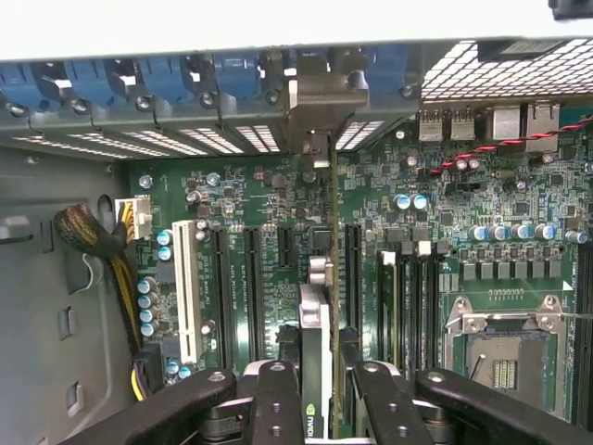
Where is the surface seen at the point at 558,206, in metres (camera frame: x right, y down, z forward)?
(0.161, -0.013, 0.222)

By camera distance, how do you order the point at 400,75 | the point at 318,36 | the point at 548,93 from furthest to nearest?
the point at 548,93 > the point at 400,75 > the point at 318,36

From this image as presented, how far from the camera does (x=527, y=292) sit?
0.226 metres

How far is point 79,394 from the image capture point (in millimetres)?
180

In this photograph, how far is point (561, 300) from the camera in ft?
0.744

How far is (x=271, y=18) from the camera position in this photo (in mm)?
70

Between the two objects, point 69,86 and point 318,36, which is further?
point 69,86

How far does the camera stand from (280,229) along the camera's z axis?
0.216m

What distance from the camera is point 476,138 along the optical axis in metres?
0.207

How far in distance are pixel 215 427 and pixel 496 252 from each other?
19.8 centimetres

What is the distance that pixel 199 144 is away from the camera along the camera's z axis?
167mm

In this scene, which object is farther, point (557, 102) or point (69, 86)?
point (557, 102)

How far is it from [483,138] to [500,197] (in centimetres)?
4.3

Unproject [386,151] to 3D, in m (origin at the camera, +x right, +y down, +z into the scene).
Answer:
(0.055, -0.046, 0.220)

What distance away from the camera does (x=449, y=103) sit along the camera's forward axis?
187 millimetres

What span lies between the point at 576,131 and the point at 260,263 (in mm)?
207

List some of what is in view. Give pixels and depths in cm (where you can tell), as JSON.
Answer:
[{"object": "graphics card", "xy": [314, 320]}, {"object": "square silver socket", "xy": [504, 349], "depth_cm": 22.8}, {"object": "green board", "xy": [240, 200], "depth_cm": 22.4}]

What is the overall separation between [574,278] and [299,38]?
0.243 m
